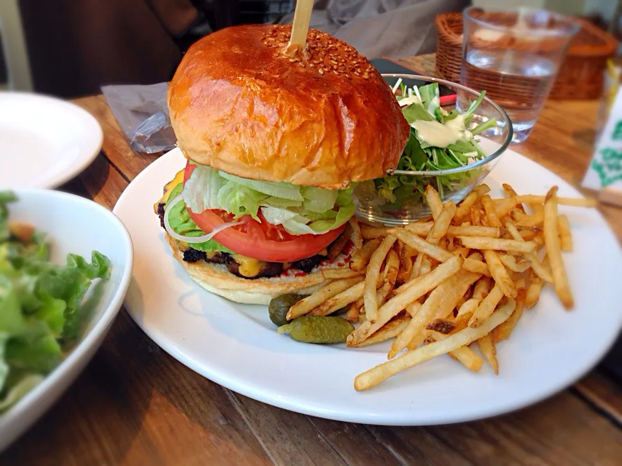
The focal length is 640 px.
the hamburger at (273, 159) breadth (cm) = 10
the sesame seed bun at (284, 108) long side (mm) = 108
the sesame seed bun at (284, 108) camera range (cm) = 27
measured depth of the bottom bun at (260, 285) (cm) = 30
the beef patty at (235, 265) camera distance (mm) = 306
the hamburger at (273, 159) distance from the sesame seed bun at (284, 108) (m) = 0.02
